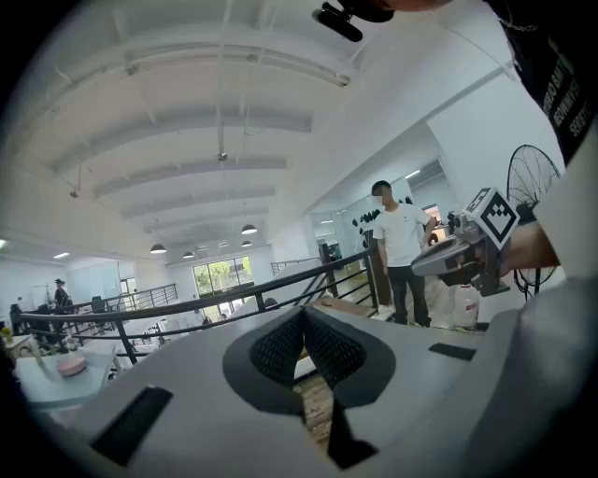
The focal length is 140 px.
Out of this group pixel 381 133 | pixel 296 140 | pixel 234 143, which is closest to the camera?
pixel 381 133

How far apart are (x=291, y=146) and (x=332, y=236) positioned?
3.276 meters

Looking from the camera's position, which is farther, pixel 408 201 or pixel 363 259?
pixel 408 201

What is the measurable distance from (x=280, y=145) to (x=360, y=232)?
3513 millimetres

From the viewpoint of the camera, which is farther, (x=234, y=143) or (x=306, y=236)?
(x=306, y=236)

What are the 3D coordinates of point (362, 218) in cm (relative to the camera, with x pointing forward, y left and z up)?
(425.6, -197.1, 60.4)

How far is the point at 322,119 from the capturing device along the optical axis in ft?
7.210

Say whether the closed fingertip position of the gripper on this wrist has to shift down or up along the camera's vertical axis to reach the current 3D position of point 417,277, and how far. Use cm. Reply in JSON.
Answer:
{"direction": "down", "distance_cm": 36.4}

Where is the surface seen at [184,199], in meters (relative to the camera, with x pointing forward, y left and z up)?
(3.810, 3.812, 1.275)

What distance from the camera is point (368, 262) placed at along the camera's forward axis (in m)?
1.785

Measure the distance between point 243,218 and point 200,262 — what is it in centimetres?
304.8

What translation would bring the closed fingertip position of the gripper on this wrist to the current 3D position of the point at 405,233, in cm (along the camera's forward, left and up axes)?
(113.6, -106.2, 9.4)

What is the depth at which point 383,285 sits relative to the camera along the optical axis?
180.5 centimetres

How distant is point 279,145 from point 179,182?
290.8cm

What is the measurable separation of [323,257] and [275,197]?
3.281m

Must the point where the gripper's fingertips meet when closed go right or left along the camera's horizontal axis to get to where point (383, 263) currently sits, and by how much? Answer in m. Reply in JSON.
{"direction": "right", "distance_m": 0.963}

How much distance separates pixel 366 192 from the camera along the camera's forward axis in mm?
3754

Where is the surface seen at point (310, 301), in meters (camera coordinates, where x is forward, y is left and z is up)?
(2.850, -0.225, -1.352)

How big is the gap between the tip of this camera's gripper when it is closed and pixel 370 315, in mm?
915

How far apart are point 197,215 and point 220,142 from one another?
4.357 m

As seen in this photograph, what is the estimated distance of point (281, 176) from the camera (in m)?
4.402

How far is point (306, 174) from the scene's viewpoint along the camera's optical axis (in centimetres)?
312.1

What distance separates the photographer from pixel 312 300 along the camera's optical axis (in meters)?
2.884

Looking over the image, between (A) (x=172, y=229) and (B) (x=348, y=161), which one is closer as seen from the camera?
(B) (x=348, y=161)

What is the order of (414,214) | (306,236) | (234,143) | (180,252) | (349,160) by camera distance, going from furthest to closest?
(180,252) > (306,236) > (234,143) > (349,160) > (414,214)

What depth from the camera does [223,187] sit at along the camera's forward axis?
13.496 feet

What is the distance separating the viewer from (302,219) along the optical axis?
169.34 inches
